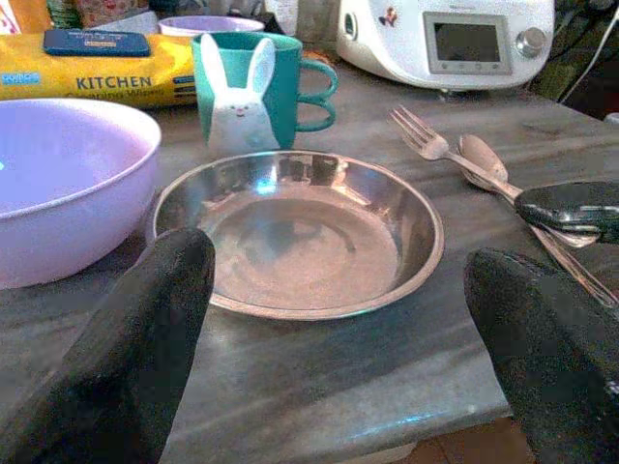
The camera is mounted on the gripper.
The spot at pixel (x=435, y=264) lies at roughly 0.19 metres from the camera.
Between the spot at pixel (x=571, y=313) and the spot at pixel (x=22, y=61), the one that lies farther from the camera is the spot at pixel (x=22, y=61).
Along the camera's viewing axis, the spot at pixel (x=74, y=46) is 0.36 metres out.
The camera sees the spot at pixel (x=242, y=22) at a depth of 0.58 metres.
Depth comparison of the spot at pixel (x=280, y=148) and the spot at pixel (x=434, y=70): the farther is the spot at pixel (x=434, y=70).
